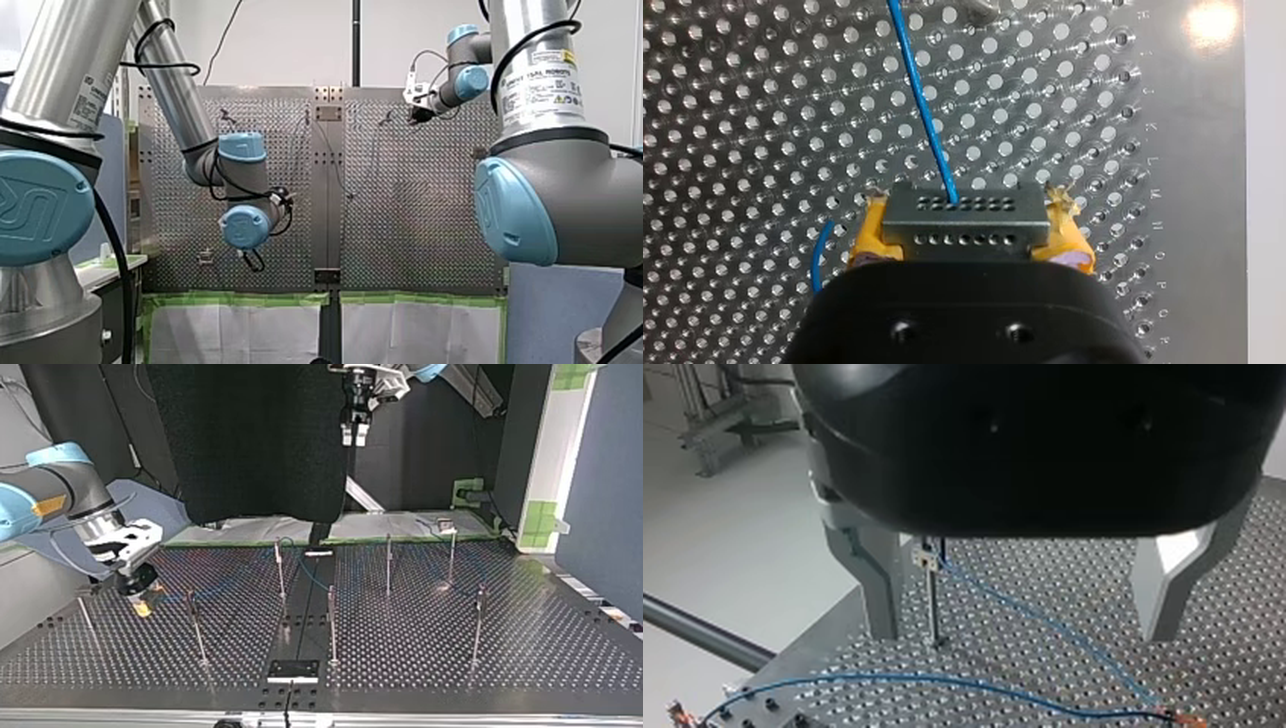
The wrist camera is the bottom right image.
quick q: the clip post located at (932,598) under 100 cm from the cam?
Yes

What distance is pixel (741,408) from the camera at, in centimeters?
242.4

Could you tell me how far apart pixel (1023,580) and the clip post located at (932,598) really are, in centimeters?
15.6

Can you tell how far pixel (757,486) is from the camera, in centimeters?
236.7

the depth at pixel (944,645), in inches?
28.6

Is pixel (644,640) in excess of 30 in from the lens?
Yes

